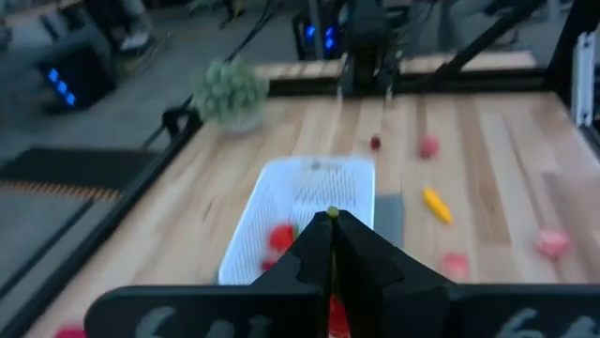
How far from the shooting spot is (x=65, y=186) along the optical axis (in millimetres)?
2159

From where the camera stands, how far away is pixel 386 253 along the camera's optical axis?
0.072 m

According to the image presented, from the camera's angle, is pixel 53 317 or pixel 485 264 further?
pixel 53 317

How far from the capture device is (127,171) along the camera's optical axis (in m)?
2.167

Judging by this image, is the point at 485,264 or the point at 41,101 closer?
the point at 485,264

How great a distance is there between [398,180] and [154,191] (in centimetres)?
43.5

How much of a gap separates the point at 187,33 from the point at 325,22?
11.043ft

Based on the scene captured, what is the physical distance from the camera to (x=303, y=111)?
68.0 cm

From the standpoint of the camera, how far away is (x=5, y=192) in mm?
2239

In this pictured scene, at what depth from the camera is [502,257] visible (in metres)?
0.357

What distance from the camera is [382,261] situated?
68 mm

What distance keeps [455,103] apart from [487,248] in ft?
1.104

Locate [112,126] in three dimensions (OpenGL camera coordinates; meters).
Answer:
(-1.745, 0.419, -2.765)

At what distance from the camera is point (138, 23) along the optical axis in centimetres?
468.3

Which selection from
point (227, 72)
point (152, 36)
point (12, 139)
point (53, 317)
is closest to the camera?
point (53, 317)

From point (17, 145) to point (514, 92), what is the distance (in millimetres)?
3778

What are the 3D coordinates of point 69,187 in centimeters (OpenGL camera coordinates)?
(-166.2, -10.9, -214.0)
